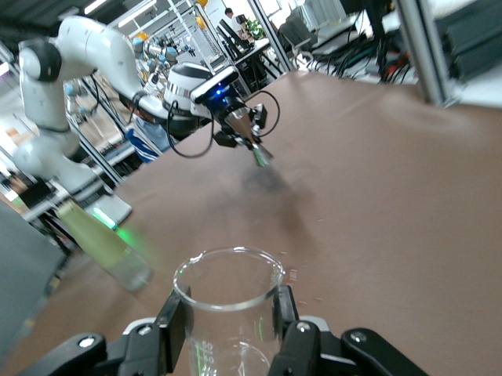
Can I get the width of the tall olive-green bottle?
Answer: About 69 millimetres across.
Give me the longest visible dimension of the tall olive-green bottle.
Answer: I'd say 240 millimetres.
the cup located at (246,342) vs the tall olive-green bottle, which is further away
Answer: The tall olive-green bottle is further.
